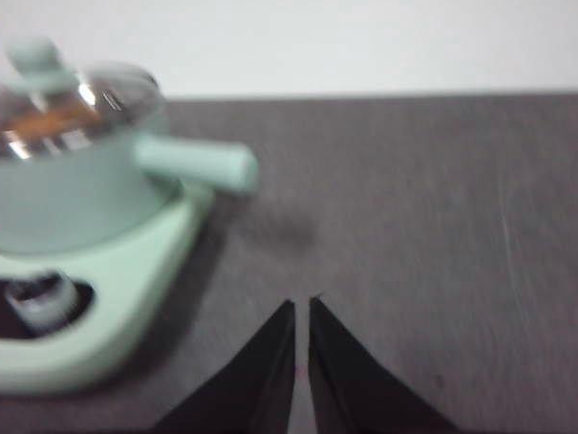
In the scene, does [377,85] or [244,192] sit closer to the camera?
[244,192]

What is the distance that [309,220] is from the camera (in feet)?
1.39

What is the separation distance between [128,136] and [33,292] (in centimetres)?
11.3

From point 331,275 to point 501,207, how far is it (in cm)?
19.4

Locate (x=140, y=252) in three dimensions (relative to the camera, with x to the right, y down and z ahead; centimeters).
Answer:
(-10.5, 2.5, 31.0)

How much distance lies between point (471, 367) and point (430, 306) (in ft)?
0.18

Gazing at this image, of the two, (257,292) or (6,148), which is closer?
(6,148)

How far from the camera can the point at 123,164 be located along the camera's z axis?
29.8 cm

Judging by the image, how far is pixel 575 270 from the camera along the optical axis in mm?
347

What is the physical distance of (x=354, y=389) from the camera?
7.7 centimetres

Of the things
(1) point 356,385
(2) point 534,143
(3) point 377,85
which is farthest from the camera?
(3) point 377,85

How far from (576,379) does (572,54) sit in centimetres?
55.5

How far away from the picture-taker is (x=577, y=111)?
1.977ft

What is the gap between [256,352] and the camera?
9.2 centimetres

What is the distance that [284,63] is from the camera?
0.70 m

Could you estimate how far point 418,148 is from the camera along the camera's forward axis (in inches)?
21.07

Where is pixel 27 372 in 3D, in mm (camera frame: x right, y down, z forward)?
(-139, 82, 234)

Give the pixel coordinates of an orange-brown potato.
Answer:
(39, 124)
